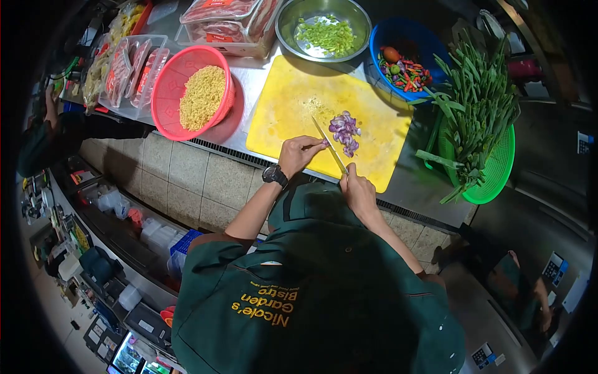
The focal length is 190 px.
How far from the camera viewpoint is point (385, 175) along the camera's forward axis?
555 millimetres

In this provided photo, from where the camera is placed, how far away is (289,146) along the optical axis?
462 mm

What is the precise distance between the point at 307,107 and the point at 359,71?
0.633 feet

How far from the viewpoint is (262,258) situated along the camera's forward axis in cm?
26.3

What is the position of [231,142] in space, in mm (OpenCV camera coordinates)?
(-234, -131, 525)

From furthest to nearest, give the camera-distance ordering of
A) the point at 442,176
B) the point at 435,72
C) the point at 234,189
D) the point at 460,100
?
the point at 234,189 > the point at 442,176 > the point at 435,72 > the point at 460,100

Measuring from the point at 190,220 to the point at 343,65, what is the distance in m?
1.649

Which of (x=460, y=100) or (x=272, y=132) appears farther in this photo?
(x=272, y=132)

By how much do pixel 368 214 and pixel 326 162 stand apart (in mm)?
193

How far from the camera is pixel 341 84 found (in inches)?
18.97

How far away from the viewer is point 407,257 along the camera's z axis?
1.258 feet

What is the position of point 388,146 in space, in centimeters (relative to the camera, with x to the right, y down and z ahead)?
(23.4, -12.1, 52.9)

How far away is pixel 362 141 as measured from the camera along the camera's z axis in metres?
0.523

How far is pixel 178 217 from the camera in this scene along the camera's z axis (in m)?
1.447

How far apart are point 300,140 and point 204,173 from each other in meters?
1.213

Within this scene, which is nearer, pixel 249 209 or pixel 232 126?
pixel 249 209

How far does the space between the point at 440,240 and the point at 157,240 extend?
252.3 cm

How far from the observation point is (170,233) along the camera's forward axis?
1214mm

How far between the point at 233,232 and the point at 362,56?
58.7cm

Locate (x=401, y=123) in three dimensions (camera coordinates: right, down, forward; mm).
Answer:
(277, -191, 511)

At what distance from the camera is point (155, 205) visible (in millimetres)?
1408

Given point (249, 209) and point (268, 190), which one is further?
point (268, 190)

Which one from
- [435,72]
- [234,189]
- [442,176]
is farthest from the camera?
[234,189]
